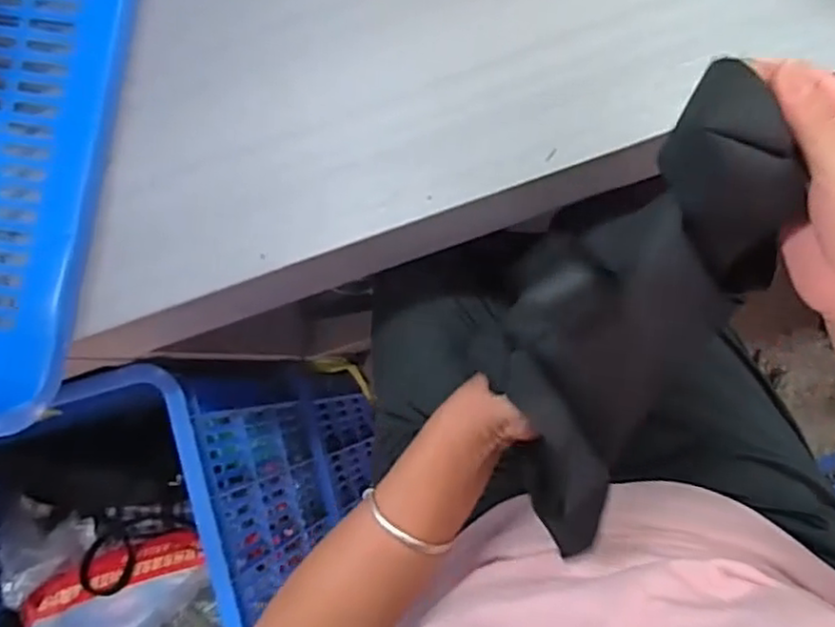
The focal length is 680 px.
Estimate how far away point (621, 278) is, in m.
0.311
